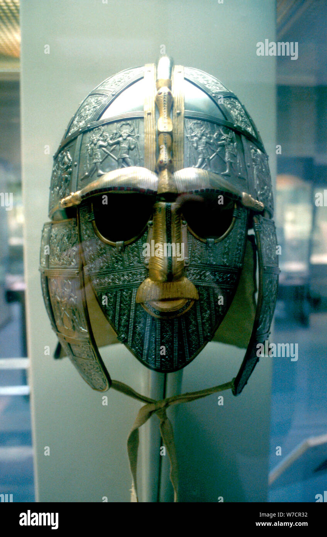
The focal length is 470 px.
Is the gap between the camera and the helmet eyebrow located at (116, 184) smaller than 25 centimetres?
nope
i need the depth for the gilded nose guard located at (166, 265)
42.6 centimetres
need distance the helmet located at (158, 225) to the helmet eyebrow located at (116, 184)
5.3 centimetres
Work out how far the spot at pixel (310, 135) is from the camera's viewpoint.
58.1 centimetres
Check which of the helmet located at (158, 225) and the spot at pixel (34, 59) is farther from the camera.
the spot at pixel (34, 59)
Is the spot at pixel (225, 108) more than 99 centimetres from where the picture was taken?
nope
